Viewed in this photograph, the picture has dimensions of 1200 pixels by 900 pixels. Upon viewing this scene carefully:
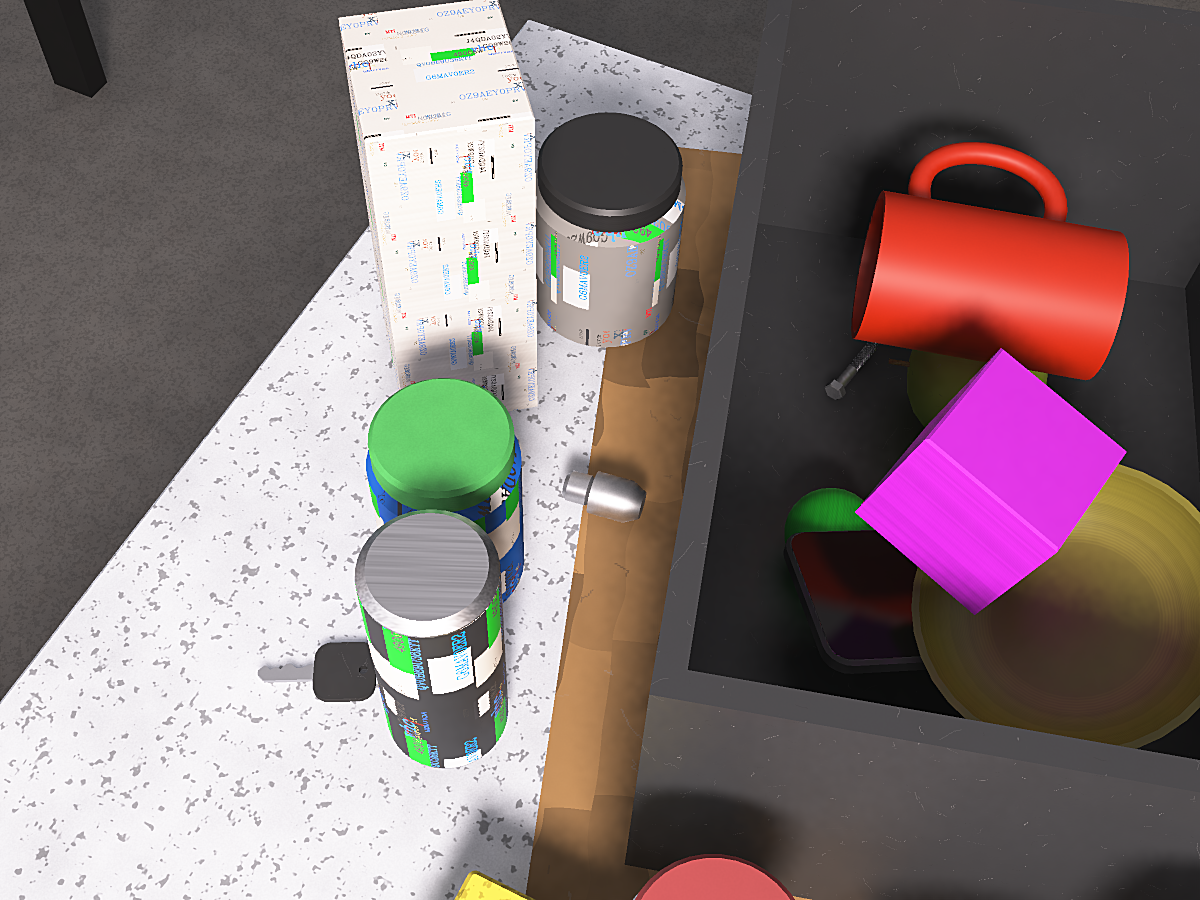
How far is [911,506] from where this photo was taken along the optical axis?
533 mm

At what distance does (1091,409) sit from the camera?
0.72 metres

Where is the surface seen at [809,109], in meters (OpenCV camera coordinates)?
(0.106, -0.173, 0.713)

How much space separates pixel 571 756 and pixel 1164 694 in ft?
0.80

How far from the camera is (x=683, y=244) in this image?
0.78 meters

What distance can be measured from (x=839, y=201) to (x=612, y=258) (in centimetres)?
15.8

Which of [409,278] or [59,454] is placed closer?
[409,278]

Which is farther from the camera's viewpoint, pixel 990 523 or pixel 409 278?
pixel 409 278

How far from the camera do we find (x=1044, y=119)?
2.270ft

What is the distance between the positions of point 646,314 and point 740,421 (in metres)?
0.07

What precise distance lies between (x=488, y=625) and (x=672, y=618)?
0.289 feet

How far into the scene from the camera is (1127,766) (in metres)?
0.43

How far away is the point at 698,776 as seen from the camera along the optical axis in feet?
1.61

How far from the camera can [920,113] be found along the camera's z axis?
27.66 inches

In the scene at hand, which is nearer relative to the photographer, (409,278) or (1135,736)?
(1135,736)

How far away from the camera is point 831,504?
633mm

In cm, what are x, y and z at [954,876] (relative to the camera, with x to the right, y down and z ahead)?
(13.3, 16.0, 52.7)
